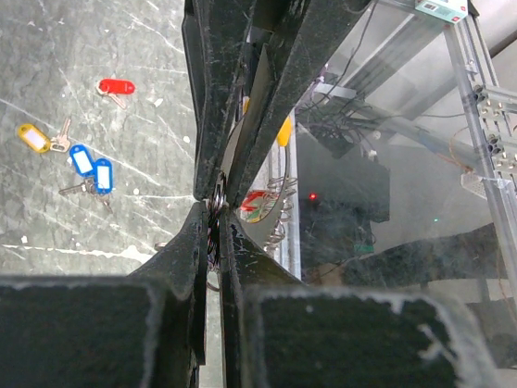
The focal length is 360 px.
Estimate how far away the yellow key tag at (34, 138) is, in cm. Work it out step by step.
True span ≈ 4.9 cm
Opposite edges: (21, 126), (48, 150)
Span in pixels = √((48 - 21)² + (150 - 126)²) = 36 px
Depth = focal length × true span / span in pixels = 360 × 4.9 / 36 = 49.0 cm
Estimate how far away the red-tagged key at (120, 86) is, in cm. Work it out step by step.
True span ≈ 5.0 cm
Opposite edges: (98, 86), (133, 86)
Span in pixels = 133 - 98 = 35 px
Depth = focal length × true span / span in pixels = 360 × 5.0 / 35 = 51.4 cm
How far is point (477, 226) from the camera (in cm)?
62.7
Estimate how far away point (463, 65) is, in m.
0.782
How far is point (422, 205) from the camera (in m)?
0.608
